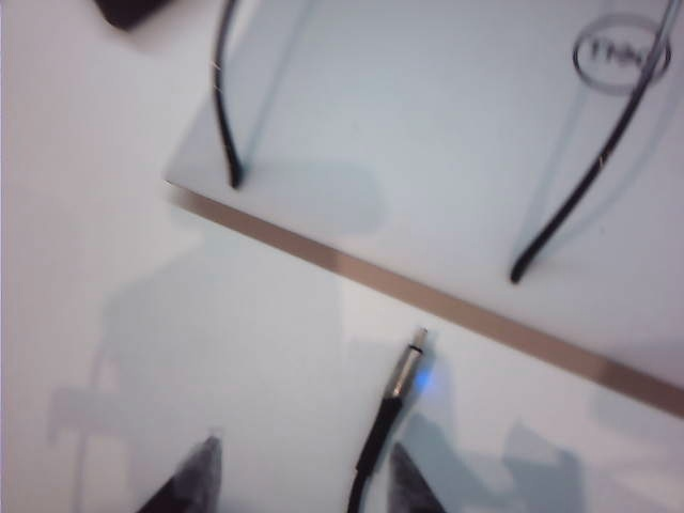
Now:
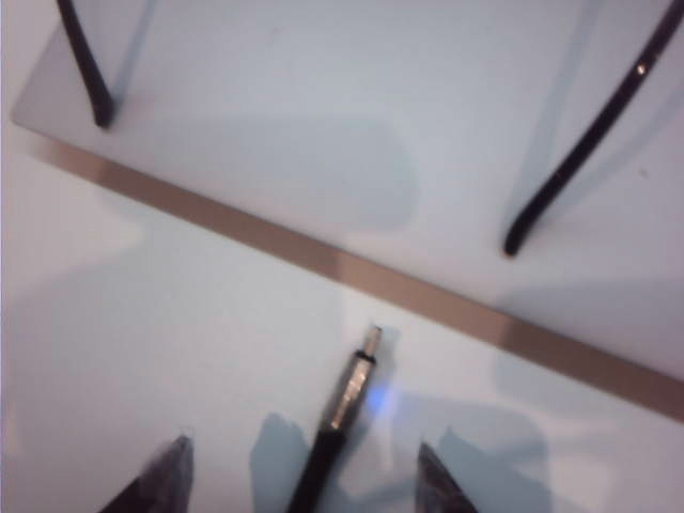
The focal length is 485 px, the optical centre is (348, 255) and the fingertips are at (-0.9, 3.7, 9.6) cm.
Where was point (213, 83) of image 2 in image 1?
[312, 160]
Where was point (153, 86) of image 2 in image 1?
[270, 160]
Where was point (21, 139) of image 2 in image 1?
[165, 190]
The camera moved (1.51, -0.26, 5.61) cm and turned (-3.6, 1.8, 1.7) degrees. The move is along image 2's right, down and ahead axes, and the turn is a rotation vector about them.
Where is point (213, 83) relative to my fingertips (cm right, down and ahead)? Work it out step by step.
Same point in image 1: (312, 160)
Lens distortion: small
With the camera's turn undone = (312, 160) rotated by (3.6, -1.8, -1.7) degrees = (293, 129)
Parallax in x = 293 - 213 = 80 px
Pixels from centre = 293 - 348 = -55 px
Depth = (focal length · move right - pixels from centre · move ahead) / parallax = (485 · 1.51 - (-55) · 5.61) / 80 = (732.35 - (-308.55)) / 80 = 1040.9 / 80 = 13.0 cm
Right of the camera = (x - centre x) · depth / focal length = (213 - 348) · 13.0 / 485 = -3.6 cm
Down from the camera = (y - centre y) · depth / focal length = (83 - 255) · 13.0 / 485 = -4.6 cm
From the fingertips = (right, down, depth) - fingertips = (-3.6, -4.6, 13.0) - (-0.9, 3.7, 9.6) = (-2.7, -8.3, 3.4) cm
Between the fingers? no
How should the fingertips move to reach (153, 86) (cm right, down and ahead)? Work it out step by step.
Same point in image 1: (270, 160)
Lens distortion: small
With the camera's turn undone = (270, 160) rotated by (3.6, -1.8, -1.7) degrees = (250, 130)
Parallax in x = 250 - 153 = 97 px
Pixels from centre = 250 - 348 = -98 px
Depth = (focal length · move right - pixels from centre · move ahead) / parallax = (485 · 1.51 - (-98) · 5.61) / 97 = (732.35 - (-549.78)) / 97 = 1282.13 / 97 = 13.2 cm
Right of the camera = (x - centre x) · depth / focal length = (153 - 348) · 13.2 / 485 = -5.3 cm
Down from the camera = (y - centre y) · depth / focal length = (86 - 255) · 13.2 / 485 = -4.6 cm
From the fingertips = (right, down, depth) - fingertips = (-5.3, -4.6, 13.2) - (-0.9, 3.7, 9.6) = (-4.4, -8.3, 3.6) cm
Between the fingers? no
